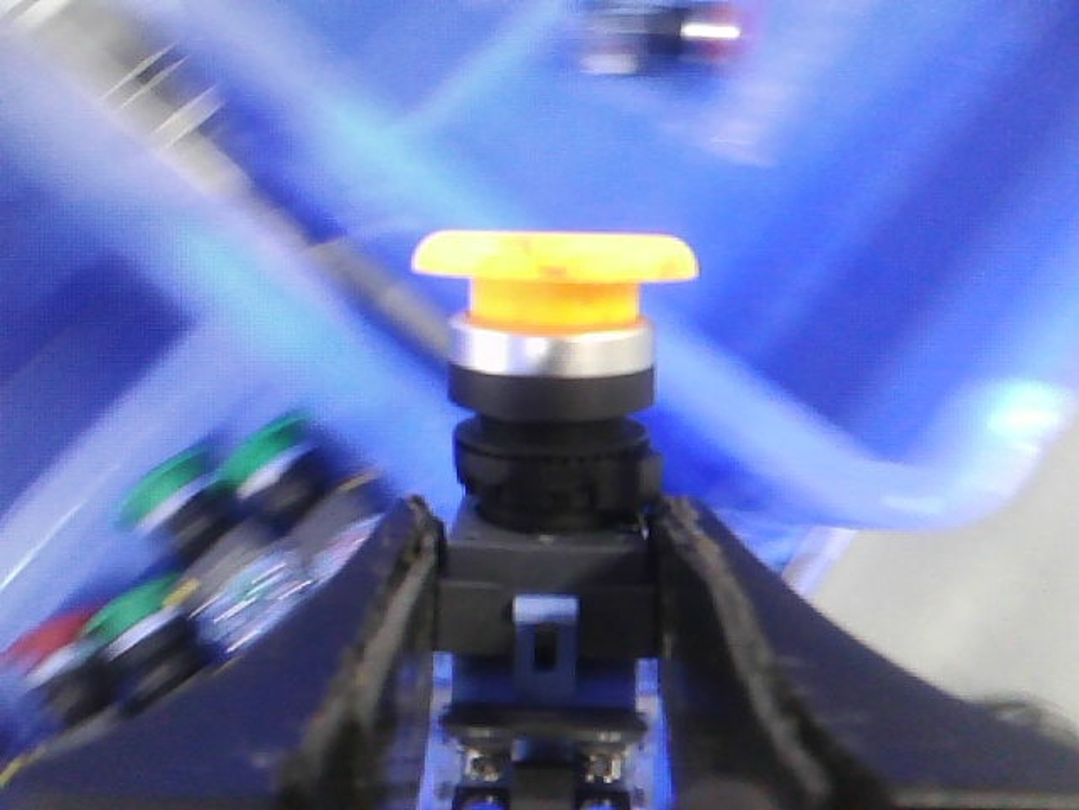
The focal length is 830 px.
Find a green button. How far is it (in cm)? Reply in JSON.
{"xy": [144, 599], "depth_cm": 31.4}
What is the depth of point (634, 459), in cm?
11.2
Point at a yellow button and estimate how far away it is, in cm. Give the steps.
Position in the image: (536, 282)
Edge pixels: (555, 233), (555, 331)
Apparent size = 331 - 233 = 98 px
True size: about 1.3 cm
Depth = focal length * true size / apparent size = 830 * 1.3 / 98 = 11.0 cm
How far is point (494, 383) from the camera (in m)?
0.11
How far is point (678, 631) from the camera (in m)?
0.10
